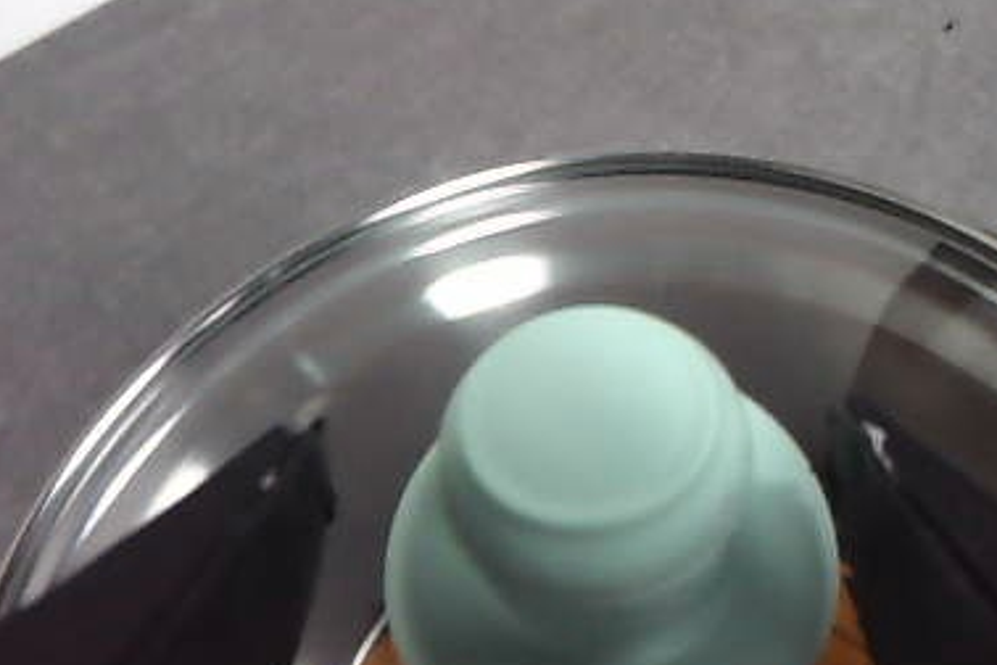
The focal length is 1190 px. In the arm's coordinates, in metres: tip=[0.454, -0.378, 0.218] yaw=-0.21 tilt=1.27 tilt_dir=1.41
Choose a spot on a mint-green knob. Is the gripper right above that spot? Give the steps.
Mint-green knob: pixel (605, 539)
Where the gripper would land: (591, 445)
Error right in the image ≈ 0.002 m
Error up in the image ≈ -0.014 m
Image right, in the arm's axes = (cos(yaw), sin(yaw)) = (cos(-0.21), sin(-0.21)) = (0.978, -0.208)
Image up, in the arm's axes = (-sin(yaw), cos(yaw)) = (0.208, 0.978)
Move = error right · image right + error up · image up = 0.002 · (0.978, -0.208) + (-0.014) · (0.208, 0.978) = (-0.001, -0.014) m
New position = tip + move = (0.454, -0.378) + (-0.001, -0.014) = (0.453, -0.392) m
Distance to move = √((-0.001)² + (-0.014)²) = 0.014 m
Lined up (within 0.02 m)? 0.014 < 0.02, so yes
